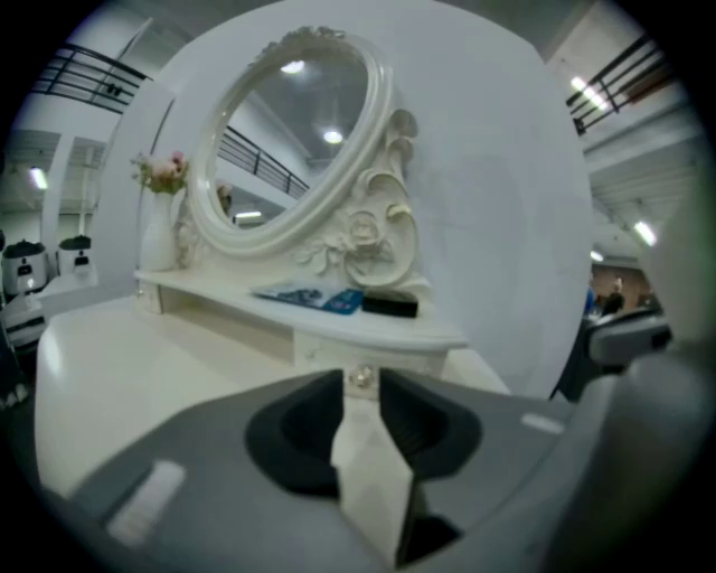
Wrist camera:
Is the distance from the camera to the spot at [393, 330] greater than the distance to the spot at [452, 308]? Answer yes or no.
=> No
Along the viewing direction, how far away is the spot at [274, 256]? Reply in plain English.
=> The estimated depth of the spot at [274, 256] from the camera is 28.9 cm.
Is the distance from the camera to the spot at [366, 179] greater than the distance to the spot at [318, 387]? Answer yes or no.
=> Yes
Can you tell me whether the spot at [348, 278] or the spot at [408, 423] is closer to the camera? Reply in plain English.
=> Comparing the spot at [348, 278] and the spot at [408, 423], the smaller distance from the camera belongs to the spot at [408, 423].
